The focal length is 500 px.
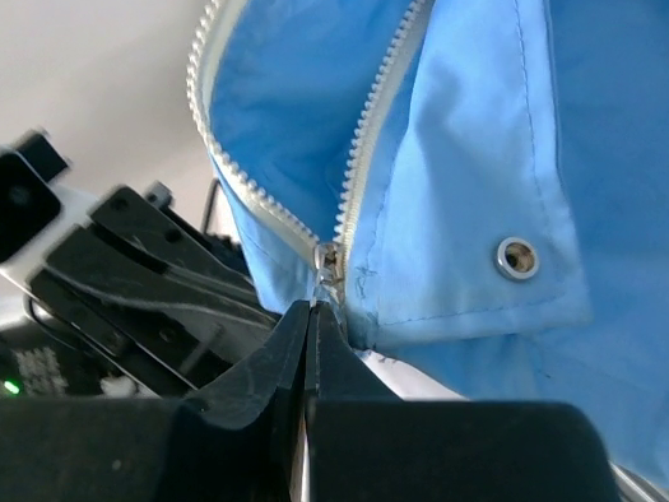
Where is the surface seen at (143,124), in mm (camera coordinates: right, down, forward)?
(-253, -168, 657)

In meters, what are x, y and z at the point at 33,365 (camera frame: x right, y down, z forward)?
(-0.165, 0.063, 0.272)

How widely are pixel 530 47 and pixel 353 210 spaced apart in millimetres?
61

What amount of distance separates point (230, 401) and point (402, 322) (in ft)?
0.210

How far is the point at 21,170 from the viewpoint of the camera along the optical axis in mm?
224

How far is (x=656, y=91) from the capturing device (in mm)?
167

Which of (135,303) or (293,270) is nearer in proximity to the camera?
(293,270)

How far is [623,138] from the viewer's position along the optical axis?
0.170m

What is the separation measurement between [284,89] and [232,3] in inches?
1.25

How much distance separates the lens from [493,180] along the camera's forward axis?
12.4 cm

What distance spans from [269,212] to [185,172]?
1.980 ft

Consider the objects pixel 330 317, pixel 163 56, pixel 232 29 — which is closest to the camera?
pixel 330 317

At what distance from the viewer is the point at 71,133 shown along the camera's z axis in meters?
0.617

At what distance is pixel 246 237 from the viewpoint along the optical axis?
16.3 cm

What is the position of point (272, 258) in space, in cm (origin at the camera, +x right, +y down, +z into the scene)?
(-2.0, 0.2, 16.1)

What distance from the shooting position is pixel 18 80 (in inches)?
22.20

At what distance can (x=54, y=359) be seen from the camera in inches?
10.81

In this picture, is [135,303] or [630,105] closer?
[630,105]

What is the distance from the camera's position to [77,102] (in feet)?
1.984

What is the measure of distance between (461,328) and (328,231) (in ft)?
0.180

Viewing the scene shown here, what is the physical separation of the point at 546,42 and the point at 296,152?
0.295 ft

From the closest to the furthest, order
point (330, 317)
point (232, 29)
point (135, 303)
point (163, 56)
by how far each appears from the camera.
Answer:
1. point (330, 317)
2. point (232, 29)
3. point (135, 303)
4. point (163, 56)

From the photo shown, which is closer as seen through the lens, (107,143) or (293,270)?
(293,270)
